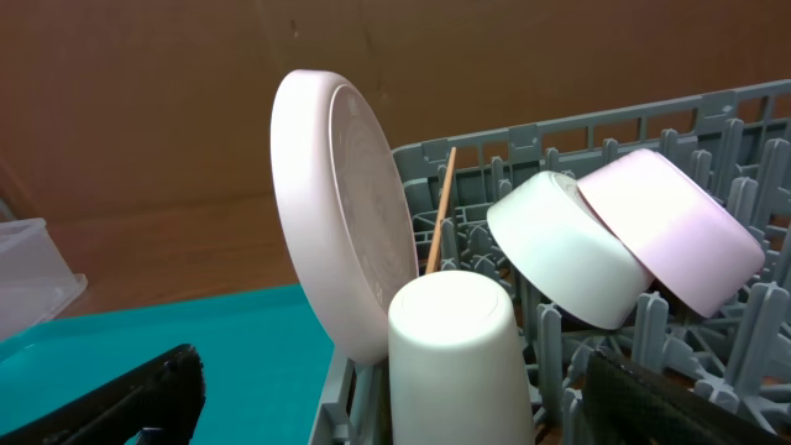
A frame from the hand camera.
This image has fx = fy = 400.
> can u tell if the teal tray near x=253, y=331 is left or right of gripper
left
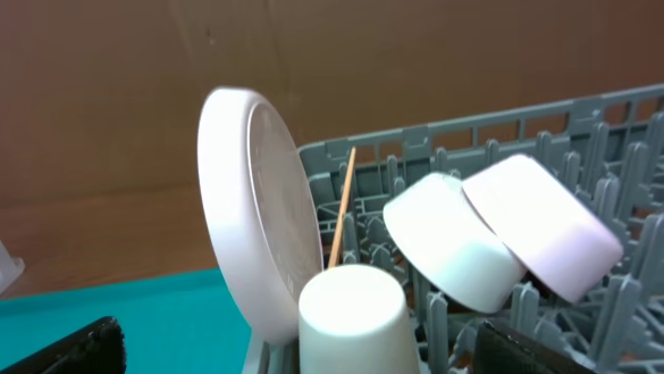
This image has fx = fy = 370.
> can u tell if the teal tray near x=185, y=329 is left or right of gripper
left
